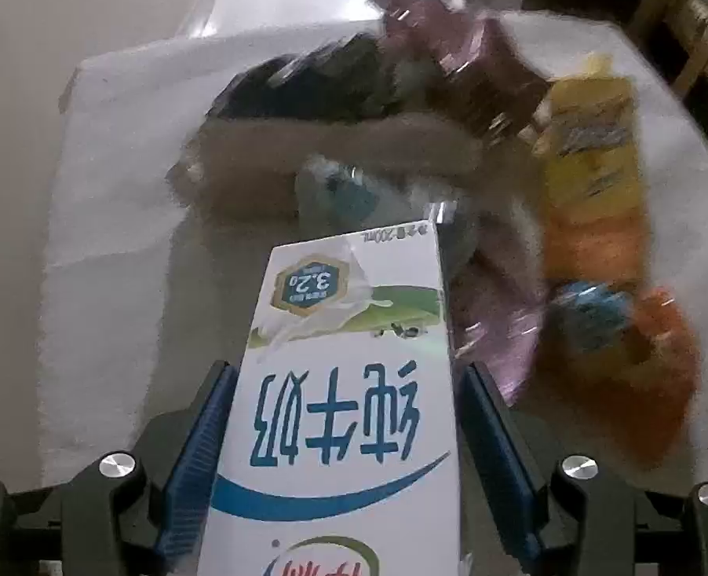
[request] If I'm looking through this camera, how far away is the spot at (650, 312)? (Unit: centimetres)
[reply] Looks like 21.5 centimetres.
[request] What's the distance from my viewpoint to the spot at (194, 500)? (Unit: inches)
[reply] The camera is 3.2 inches from the spot at (194, 500).
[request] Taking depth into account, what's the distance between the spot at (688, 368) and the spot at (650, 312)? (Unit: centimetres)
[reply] Just about 4.7 centimetres.
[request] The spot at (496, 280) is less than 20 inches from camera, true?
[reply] yes
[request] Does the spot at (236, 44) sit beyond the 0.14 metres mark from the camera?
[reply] yes
